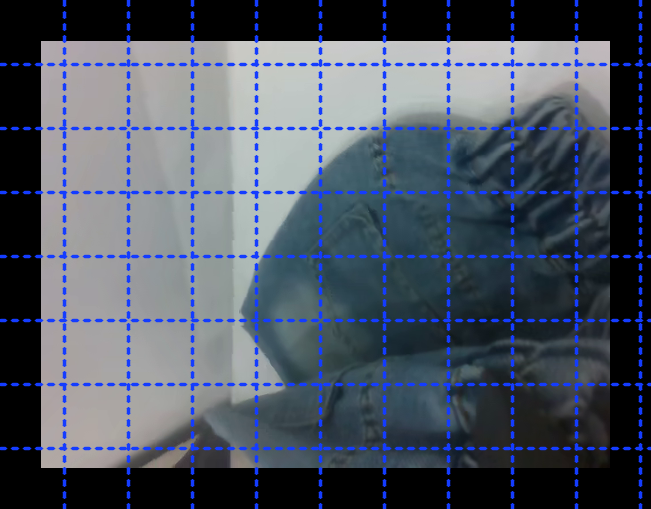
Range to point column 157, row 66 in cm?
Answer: About 36.0 cm from the camera.
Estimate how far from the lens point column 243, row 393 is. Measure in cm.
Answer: Somewhere near 78.3 cm.
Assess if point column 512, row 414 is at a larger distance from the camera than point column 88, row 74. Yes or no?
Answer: no
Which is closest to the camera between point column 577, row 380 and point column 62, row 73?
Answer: Closer: point column 577, row 380
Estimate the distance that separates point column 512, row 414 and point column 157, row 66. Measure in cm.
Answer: They're about 33.6 cm apart.
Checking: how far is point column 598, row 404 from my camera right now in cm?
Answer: 10.5 cm from the camera.
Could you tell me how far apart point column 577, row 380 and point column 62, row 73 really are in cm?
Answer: I'd say 33.4 cm.
